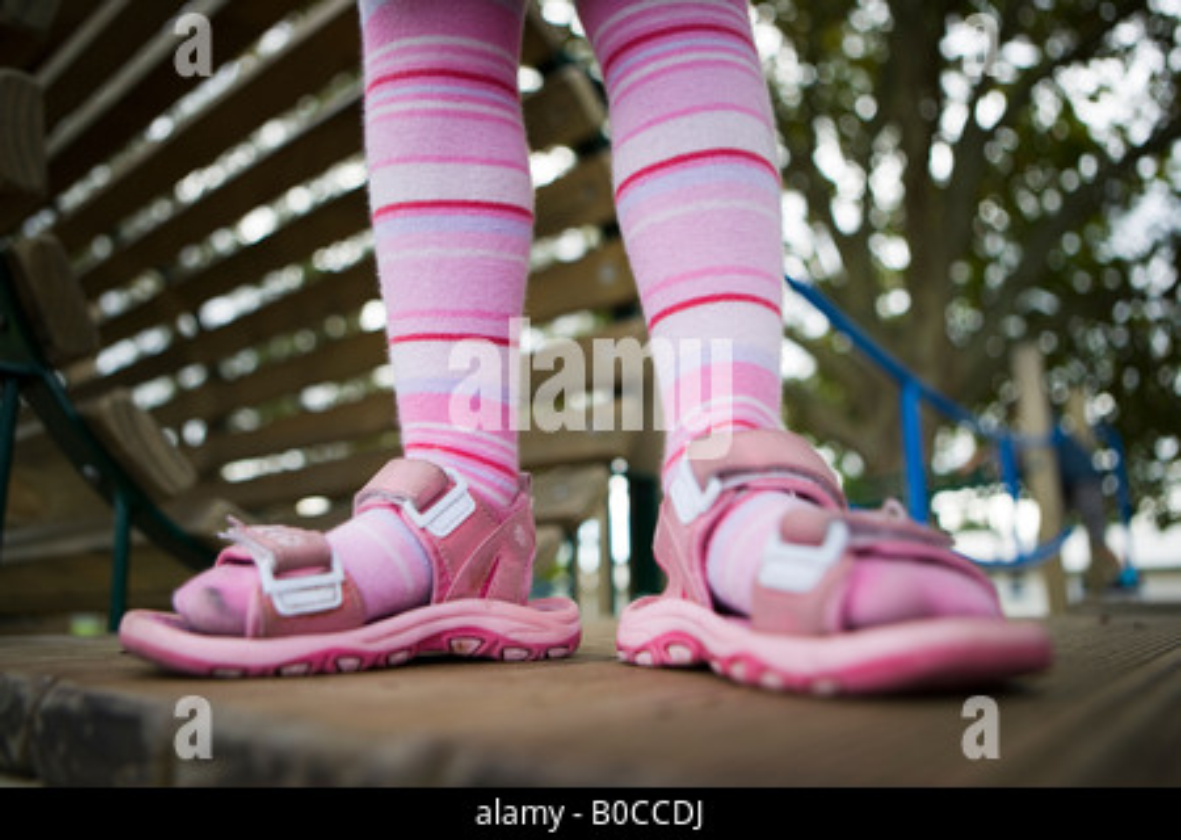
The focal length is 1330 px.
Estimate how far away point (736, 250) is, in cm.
51.6
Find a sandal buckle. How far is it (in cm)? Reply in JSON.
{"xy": [801, 560], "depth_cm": 42.2}
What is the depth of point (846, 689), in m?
0.403
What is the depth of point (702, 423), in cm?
51.0
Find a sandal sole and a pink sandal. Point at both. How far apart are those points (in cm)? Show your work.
Sandal sole: at (366, 641), depth: about 49.6 cm
Pink sandal: at (334, 607), depth: about 48.9 cm
Difference in the image plane: about 1.7 cm
Depth difference = 49.6 - 48.9 = 0.7 cm
Distance = sqrt(difference in the image plane^2 + depth difference^2) = sqrt(1.7^2 + 0.7^2) = 1.8 cm
